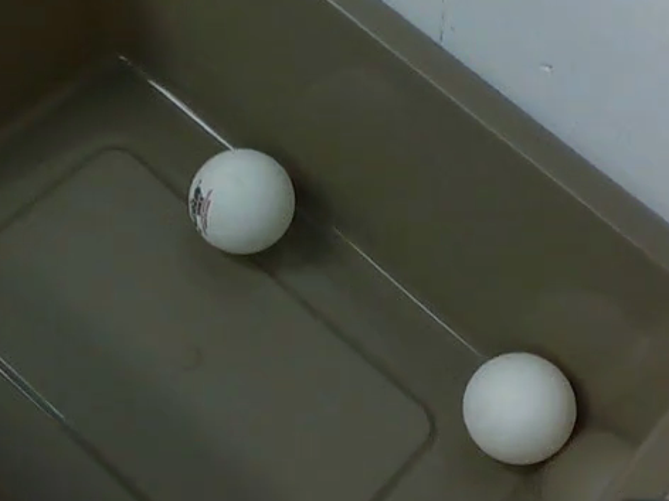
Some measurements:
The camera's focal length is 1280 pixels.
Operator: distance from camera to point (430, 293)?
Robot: Maybe 50.1 cm.
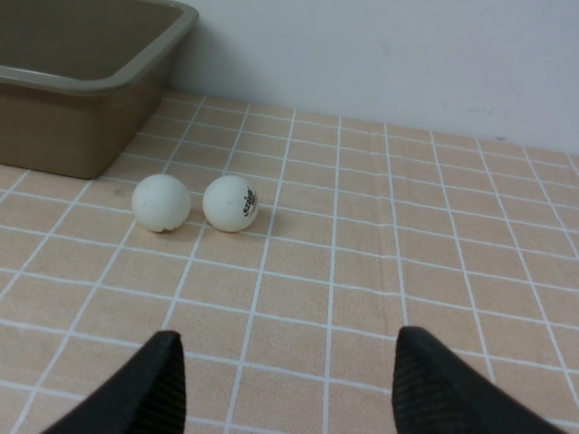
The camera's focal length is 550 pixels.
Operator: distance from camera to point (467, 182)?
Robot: Maybe 50.6 cm.
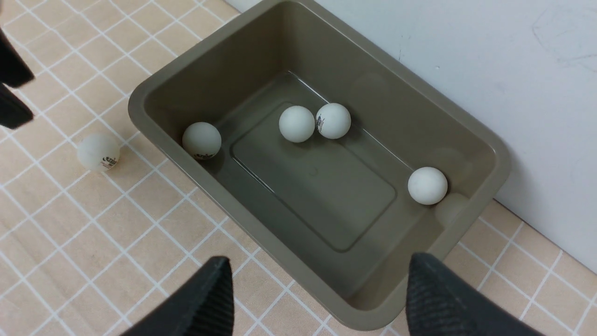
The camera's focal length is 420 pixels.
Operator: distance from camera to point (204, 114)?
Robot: Maybe 46.8 cm.
